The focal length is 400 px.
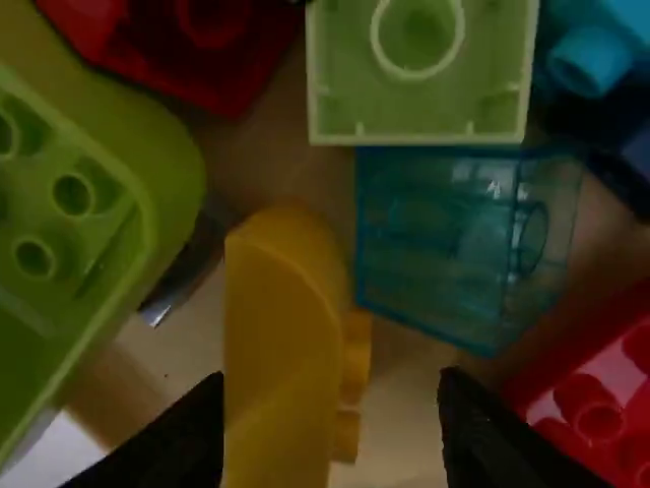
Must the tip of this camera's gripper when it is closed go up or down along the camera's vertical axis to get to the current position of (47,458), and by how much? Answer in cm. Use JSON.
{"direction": "down", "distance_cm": 3.2}

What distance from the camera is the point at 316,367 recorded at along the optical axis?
66 millimetres

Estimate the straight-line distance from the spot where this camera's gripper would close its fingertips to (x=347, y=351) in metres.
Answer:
0.030

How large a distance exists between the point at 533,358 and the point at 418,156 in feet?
0.191

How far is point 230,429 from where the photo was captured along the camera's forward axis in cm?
7.1

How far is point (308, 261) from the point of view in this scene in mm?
65

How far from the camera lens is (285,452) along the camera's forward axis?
0.237 feet

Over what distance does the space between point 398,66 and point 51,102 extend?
4.9cm

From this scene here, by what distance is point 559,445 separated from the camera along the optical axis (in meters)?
0.081

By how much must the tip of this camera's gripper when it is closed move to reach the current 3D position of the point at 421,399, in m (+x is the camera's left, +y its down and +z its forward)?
(-0.022, 0.004, 0.006)

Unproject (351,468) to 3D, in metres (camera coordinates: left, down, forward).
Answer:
(-0.005, 0.061, 0.110)

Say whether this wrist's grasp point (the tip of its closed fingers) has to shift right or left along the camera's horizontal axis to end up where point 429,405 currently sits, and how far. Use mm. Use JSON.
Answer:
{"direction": "right", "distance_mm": 24}

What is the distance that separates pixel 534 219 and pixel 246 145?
0.060m

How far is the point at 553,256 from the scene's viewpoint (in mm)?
74

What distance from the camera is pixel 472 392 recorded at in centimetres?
7.8

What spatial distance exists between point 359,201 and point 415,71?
0.025 meters

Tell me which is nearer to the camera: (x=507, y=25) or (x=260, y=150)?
(x=507, y=25)

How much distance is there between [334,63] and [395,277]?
38mm

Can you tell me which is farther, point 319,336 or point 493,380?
point 493,380

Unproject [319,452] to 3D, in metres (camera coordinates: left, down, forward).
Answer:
(0.003, 0.037, 0.071)

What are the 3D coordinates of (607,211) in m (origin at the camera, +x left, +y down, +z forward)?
(-0.056, -0.007, 0.080)

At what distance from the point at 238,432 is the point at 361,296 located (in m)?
0.034

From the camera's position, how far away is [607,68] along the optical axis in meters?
0.051

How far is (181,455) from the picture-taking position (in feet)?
0.218

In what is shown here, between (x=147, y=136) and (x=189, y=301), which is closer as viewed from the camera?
(x=147, y=136)
